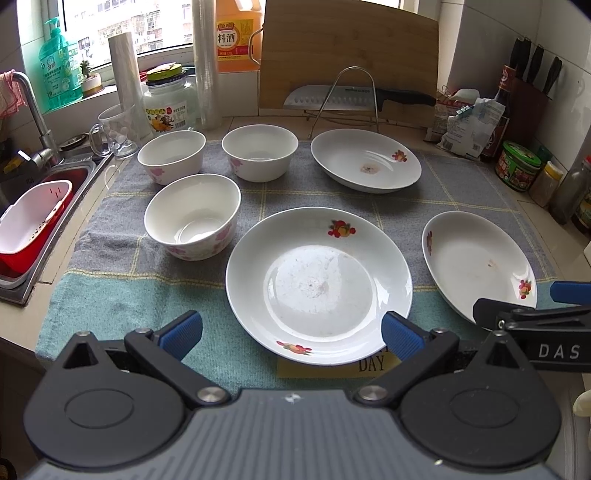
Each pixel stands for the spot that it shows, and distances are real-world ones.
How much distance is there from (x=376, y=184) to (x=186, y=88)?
0.405 metres

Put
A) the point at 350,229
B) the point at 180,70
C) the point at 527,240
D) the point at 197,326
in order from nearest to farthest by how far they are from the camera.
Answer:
the point at 197,326
the point at 350,229
the point at 527,240
the point at 180,70

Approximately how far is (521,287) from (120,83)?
0.768 metres

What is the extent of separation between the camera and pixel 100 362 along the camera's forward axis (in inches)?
2.63

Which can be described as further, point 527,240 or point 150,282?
point 527,240

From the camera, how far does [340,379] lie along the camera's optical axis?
22.1 centimetres

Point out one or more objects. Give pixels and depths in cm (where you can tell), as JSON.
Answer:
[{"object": "wire rack", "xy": [374, 92]}, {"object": "cutting board", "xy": [351, 52], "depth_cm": 41.4}, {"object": "grey-green cloth", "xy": [111, 307], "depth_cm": 25.3}, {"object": "sink", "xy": [13, 282]}]

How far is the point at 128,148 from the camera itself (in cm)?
44.8

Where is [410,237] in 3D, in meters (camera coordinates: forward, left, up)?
(0.339, -0.154, 0.013)

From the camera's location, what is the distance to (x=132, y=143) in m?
0.450

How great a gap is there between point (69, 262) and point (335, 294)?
0.343 metres

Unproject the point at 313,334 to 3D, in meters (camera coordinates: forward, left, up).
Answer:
(0.246, -0.019, -0.081)

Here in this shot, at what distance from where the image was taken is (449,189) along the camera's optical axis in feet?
1.371

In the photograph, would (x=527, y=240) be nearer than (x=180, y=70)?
Yes

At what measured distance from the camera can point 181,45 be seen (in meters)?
0.521

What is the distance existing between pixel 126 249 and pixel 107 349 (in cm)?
26.3

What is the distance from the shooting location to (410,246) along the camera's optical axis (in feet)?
1.075

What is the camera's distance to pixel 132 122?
0.423 metres
